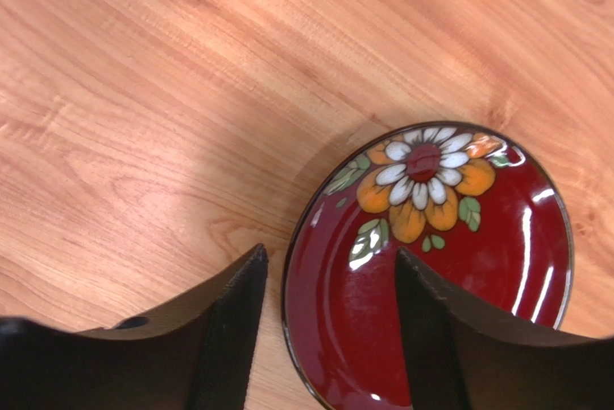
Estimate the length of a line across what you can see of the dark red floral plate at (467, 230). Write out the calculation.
Actual size ≈ 15.4 cm
Edge pixels: (285, 335), (553, 184)
Size in the image = √((553 − 285)² + (335 − 184)²) = 308 px
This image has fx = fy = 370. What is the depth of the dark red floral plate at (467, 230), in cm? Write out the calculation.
Depth = focal length × actual size / size in the image = 370 × 15.4 / 308 = 18.5 cm
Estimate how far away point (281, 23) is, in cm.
16.4
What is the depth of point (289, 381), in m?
0.186
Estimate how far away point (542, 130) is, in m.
0.208
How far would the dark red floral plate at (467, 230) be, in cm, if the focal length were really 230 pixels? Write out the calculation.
Depth = focal length × actual size / size in the image = 230 × 15.4 / 308 = 11.5 cm
